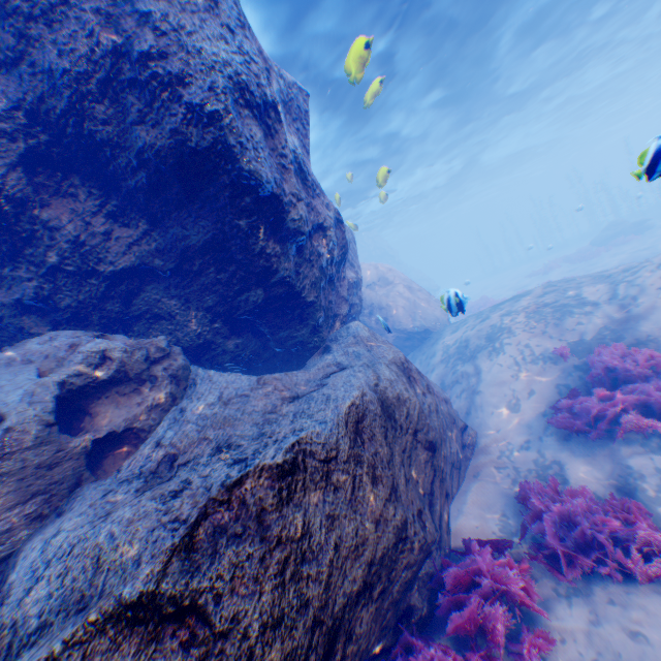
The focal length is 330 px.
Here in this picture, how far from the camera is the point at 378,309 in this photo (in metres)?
14.7

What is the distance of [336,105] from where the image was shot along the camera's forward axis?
14922 millimetres

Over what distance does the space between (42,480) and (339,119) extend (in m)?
17.6

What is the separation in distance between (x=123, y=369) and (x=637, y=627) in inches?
261

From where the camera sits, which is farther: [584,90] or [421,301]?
[584,90]

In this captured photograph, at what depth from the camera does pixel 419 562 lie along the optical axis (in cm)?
388

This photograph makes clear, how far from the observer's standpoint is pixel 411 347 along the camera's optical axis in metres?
14.9

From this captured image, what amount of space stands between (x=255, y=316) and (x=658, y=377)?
721cm

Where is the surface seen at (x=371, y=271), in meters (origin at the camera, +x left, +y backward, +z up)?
(-2.14, -17.36, 3.12)

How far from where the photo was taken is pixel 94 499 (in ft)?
10.0

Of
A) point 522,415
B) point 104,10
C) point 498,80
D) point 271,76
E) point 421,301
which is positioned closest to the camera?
point 104,10

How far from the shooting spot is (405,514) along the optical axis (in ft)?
11.6

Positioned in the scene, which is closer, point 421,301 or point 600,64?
point 421,301

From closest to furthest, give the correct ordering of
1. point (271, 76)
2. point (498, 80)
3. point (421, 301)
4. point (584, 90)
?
point (271, 76)
point (421, 301)
point (498, 80)
point (584, 90)

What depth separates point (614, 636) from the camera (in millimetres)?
3520

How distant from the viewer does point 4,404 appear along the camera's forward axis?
344cm

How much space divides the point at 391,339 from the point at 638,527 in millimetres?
10753

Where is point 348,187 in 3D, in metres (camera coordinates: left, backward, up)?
(-1.39, -25.45, 11.02)

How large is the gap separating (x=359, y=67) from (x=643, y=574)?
8340 millimetres

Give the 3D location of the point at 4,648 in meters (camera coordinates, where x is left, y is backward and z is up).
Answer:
(1.90, -1.92, -1.85)

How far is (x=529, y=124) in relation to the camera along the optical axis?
99.0ft

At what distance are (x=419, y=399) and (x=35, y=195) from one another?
588 cm

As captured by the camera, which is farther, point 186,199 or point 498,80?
point 498,80
